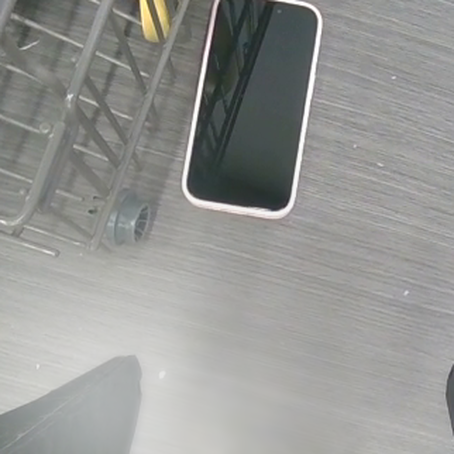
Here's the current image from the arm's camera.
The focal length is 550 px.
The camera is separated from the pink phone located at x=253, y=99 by 36.9 cm.
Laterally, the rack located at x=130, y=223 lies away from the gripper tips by 10.0 cm to the left.
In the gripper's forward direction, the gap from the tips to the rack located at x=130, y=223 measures 16.8 cm.
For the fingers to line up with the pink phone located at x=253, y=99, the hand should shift 3.1 cm to the left.
